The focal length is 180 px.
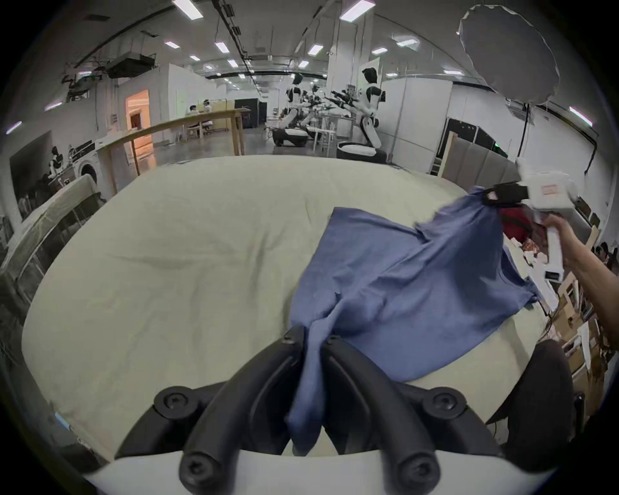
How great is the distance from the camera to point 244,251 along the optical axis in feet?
0.999

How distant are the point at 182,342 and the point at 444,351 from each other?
311 mm

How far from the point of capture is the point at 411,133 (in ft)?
7.784

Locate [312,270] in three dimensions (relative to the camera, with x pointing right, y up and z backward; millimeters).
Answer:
(4, -35, -279)

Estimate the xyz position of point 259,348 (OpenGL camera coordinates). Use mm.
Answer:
(-57, -114, -184)

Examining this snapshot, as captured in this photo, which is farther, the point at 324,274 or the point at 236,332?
the point at 324,274

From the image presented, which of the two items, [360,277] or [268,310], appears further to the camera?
[360,277]

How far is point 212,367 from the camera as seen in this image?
15.6 centimetres

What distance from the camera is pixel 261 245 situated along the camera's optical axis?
1.052 feet

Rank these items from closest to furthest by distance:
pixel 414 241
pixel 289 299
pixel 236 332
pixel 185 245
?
pixel 236 332, pixel 289 299, pixel 185 245, pixel 414 241

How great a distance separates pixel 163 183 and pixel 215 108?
24.266 feet

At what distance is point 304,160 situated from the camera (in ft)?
2.725

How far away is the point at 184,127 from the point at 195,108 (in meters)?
0.750

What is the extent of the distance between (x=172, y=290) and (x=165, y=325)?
59mm

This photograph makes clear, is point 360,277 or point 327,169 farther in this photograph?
point 327,169

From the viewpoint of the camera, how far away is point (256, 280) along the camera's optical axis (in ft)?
0.853

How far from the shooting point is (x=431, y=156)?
214.2 centimetres

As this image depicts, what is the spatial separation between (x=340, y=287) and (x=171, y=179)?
786 millimetres

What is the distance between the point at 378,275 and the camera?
0.255 meters

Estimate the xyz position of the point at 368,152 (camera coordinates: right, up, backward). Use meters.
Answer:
(0.784, 1.293, -2.175)

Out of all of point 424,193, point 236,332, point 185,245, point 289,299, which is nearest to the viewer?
point 236,332

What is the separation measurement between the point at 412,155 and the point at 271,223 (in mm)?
3159

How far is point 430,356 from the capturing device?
5.82 inches
